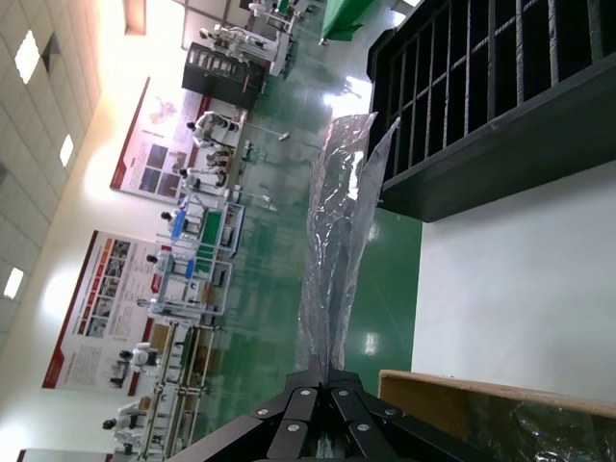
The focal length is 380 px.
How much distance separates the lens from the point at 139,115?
7.949 metres

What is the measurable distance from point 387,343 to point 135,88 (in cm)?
810.1

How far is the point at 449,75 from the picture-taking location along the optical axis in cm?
52.3

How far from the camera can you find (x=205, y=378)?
620.6 cm

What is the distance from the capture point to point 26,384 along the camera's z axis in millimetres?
6382

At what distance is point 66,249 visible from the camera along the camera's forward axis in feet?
23.093

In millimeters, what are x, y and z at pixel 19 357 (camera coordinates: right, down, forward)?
(-4918, 2210, 6426)

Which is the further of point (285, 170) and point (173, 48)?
point (173, 48)

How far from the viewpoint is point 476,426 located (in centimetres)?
46.0

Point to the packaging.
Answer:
[339,232]

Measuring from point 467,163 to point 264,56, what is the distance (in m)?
6.524

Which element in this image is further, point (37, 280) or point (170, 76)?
point (170, 76)

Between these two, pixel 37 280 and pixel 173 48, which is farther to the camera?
pixel 173 48

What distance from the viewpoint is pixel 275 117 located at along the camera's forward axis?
6.481m

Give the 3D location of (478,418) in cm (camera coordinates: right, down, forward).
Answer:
(21.3, 23.2, 45.9)

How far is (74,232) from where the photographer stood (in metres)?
7.148

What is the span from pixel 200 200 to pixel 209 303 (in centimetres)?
193.7

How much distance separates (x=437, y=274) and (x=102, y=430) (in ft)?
26.012
